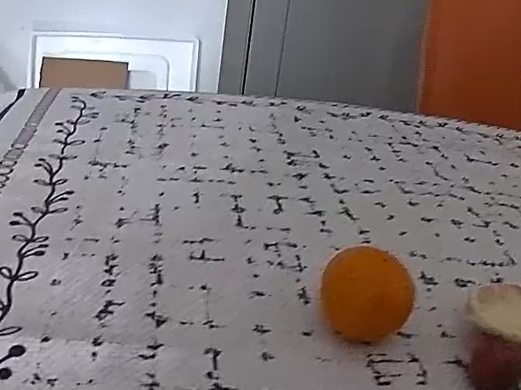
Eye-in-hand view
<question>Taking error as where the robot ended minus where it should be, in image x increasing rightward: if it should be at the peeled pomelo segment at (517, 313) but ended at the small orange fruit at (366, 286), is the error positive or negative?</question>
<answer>Negative.</answer>
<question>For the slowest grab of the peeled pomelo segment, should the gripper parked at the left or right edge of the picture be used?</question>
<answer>Left.</answer>
